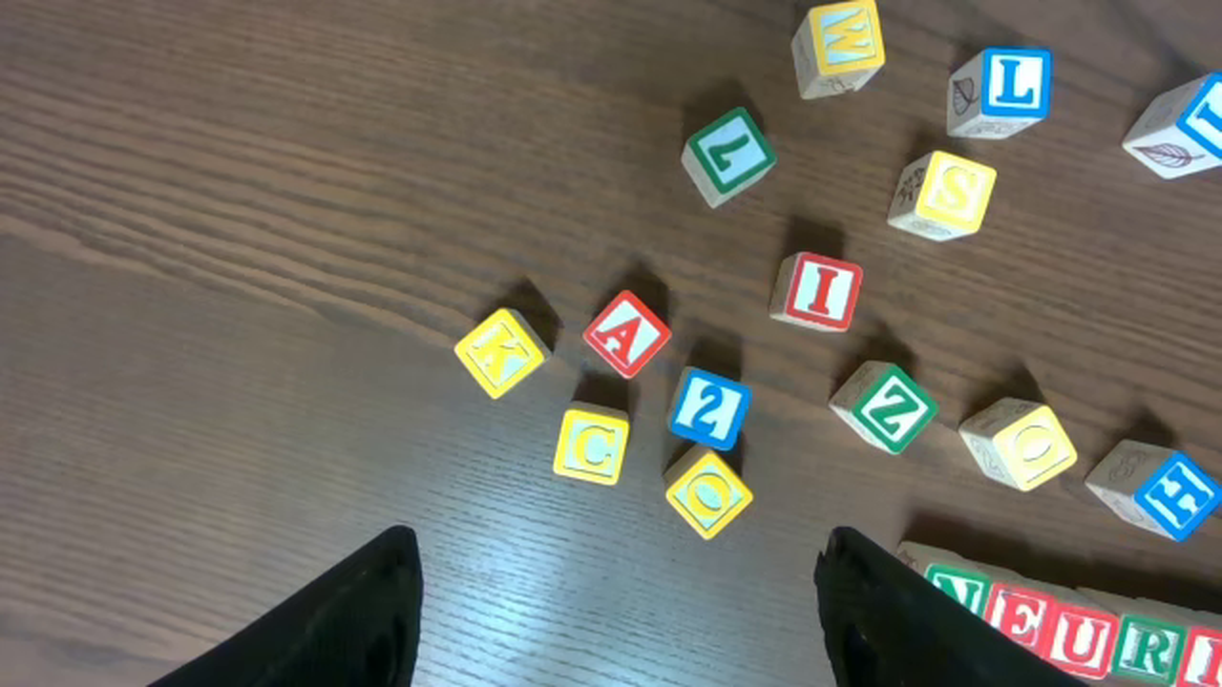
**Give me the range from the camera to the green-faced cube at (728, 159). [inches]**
11 in

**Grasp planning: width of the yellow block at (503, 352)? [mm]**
34 mm

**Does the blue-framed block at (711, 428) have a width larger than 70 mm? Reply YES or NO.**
NO

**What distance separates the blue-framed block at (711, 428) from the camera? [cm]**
28 cm

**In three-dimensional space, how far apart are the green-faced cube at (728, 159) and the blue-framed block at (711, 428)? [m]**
0.12 m

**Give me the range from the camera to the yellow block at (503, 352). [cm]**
28 cm

